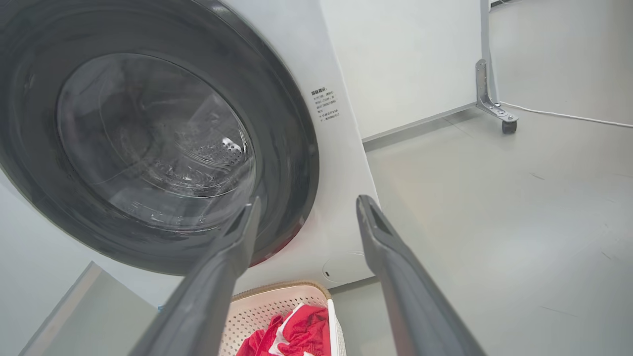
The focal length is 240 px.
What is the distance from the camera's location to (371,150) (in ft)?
3.80

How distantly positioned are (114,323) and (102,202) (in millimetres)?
723

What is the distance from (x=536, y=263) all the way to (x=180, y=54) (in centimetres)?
74.1

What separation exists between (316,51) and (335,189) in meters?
0.22

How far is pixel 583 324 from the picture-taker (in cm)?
39.4

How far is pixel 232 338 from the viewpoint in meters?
0.55

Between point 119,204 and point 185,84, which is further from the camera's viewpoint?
point 119,204

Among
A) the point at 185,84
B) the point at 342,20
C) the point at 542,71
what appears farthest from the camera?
the point at 542,71

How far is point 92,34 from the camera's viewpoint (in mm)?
274

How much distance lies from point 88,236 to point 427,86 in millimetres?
1126

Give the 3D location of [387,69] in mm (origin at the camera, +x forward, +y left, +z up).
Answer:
(921, -266, 490)

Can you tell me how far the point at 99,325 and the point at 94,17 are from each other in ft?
3.60

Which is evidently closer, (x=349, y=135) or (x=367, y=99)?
(x=349, y=135)

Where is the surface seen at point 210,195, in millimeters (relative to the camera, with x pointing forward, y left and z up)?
(469, 206, 6)

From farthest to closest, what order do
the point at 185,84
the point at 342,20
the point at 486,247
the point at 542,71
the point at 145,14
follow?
the point at 542,71
the point at 342,20
the point at 486,247
the point at 185,84
the point at 145,14

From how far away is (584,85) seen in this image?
91.6cm

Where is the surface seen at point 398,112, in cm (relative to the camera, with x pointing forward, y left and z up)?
(101.7, -33.8, 35.7)

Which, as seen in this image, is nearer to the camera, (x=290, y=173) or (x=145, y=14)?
(x=145, y=14)

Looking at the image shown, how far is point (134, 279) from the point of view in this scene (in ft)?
1.76

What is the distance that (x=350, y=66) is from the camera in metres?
0.91

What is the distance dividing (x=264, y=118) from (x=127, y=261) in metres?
0.40

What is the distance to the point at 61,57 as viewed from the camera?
285 millimetres

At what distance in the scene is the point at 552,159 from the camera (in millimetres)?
704
